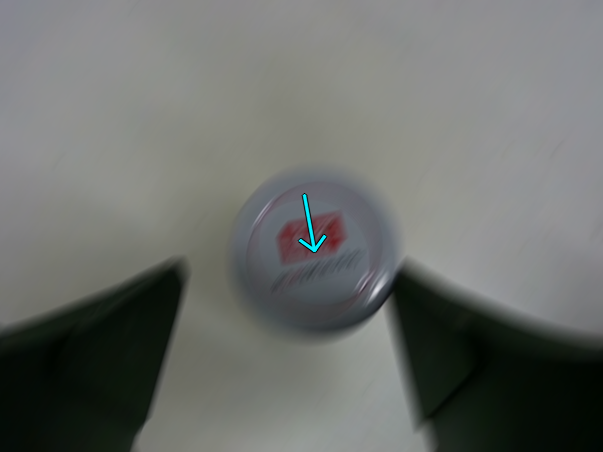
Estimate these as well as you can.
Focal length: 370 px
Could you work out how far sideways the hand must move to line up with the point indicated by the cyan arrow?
Right 1.2cm.
